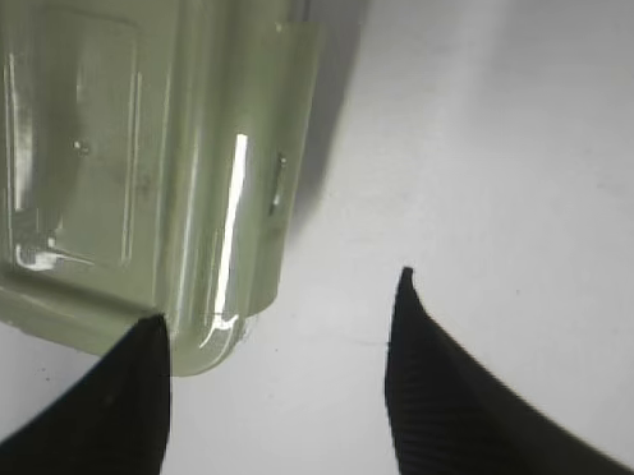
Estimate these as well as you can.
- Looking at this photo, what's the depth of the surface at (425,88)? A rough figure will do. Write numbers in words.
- Twenty centimetres.
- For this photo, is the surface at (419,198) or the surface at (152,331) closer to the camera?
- The surface at (152,331).
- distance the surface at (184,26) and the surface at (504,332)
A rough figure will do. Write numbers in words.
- Fifteen centimetres.
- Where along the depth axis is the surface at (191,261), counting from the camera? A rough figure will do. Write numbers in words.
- Eighteen centimetres.
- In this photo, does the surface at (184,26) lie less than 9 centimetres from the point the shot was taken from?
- Nope.
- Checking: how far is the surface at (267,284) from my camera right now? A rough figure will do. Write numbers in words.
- Nineteen centimetres.
